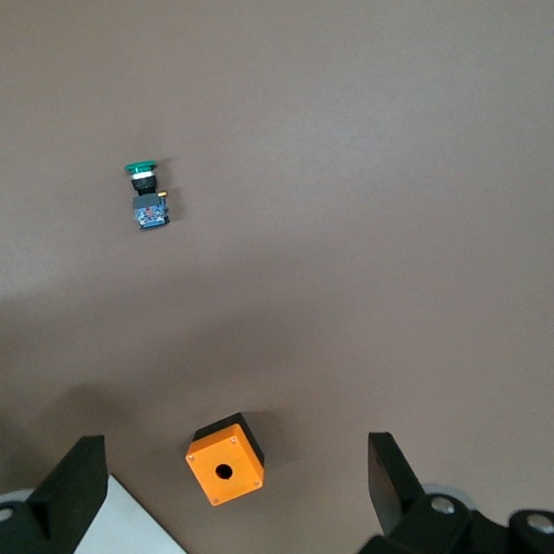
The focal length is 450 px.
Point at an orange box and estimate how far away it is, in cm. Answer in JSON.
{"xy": [224, 456], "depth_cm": 55.4}
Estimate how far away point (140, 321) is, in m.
0.590
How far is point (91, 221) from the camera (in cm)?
56.8
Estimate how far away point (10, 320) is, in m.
0.597
